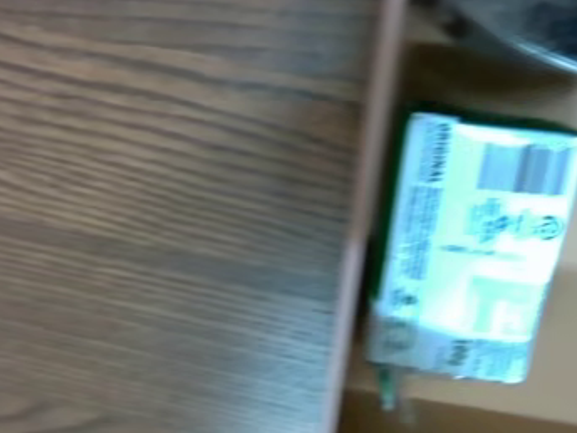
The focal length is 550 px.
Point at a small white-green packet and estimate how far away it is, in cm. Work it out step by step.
Position in the image: (482, 193)
Edges: (438, 371), (501, 121)
Apparent size = √((501 - 438)² + (371 - 121)²) = 258 px
Actual size ≈ 8.0 cm
Depth = focal length × actual size / apparent size = 550 × 8.0 / 258 = 17.1 cm
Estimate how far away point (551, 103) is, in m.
0.174
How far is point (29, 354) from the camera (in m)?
0.247
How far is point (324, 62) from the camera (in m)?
0.179
